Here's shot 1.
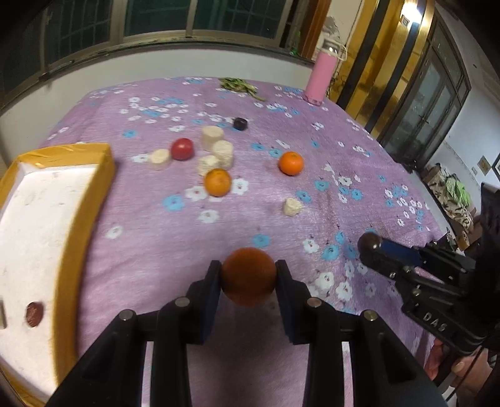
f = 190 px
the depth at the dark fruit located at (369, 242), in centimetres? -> 14.7 cm
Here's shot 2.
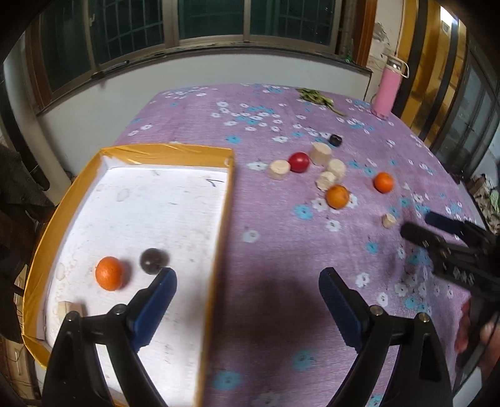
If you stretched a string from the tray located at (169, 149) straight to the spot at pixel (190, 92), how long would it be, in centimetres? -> 35.8 cm
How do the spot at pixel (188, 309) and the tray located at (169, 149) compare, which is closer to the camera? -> The spot at pixel (188, 309)
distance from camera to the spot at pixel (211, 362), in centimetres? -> 13.1 cm
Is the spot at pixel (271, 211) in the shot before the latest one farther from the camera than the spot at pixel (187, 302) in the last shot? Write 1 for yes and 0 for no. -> 1
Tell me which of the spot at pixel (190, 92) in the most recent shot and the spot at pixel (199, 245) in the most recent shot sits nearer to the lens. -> The spot at pixel (199, 245) in the most recent shot
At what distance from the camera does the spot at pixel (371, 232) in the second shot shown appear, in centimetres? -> 21.5 cm
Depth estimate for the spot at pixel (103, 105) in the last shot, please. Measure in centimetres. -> 92.8 cm
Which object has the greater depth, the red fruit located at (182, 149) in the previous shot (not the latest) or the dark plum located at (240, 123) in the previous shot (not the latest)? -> The dark plum
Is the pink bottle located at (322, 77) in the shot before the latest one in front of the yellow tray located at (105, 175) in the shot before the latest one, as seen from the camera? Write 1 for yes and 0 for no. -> 0
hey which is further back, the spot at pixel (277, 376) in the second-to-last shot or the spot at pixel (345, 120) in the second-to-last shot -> The spot at pixel (345, 120) in the second-to-last shot
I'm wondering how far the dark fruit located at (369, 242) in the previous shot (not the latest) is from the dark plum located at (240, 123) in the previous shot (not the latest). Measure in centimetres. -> 26.9 cm
